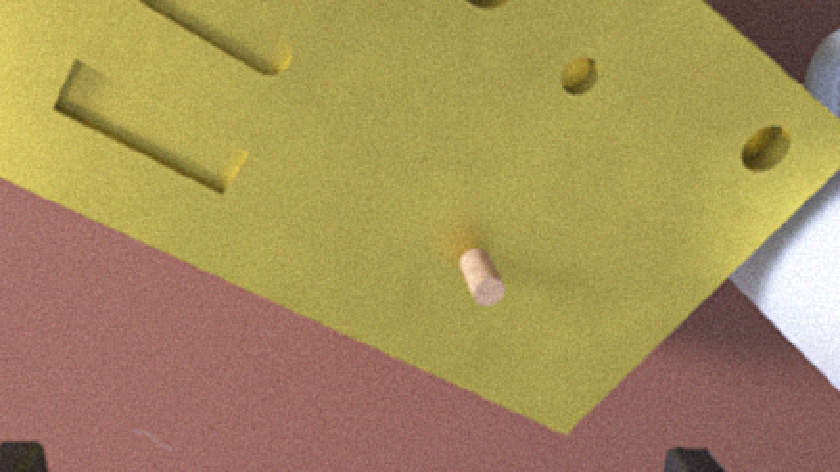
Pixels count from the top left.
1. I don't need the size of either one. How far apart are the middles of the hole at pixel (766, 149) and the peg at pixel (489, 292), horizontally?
8.1 cm.
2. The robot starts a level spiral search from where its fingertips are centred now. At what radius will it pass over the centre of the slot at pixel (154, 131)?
4.4 cm.
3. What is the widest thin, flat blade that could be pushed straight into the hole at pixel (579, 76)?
0.9 cm.
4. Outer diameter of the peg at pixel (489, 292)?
0.8 cm.
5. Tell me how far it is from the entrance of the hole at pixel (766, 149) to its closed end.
0.9 cm.
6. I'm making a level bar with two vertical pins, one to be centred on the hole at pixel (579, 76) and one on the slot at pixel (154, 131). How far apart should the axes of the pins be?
10.1 cm.
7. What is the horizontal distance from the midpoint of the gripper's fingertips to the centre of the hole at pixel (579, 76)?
7.0 cm.
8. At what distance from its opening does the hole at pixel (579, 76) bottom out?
0.6 cm.
